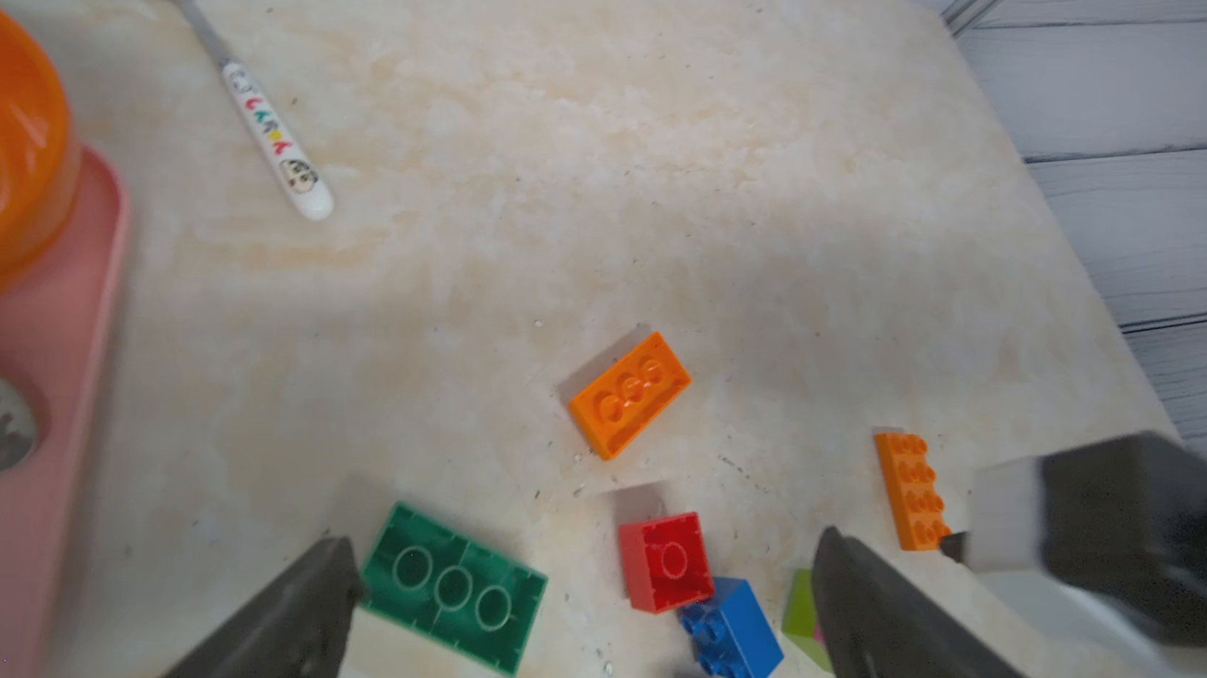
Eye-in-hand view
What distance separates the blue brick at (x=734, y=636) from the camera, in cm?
It's 19.7 cm away.
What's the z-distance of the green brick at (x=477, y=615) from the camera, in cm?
I'd say 17.6 cm.
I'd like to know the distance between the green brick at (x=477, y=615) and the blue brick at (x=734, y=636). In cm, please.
About 10.4 cm, straight-line.
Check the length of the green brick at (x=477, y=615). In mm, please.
Estimated 63 mm.
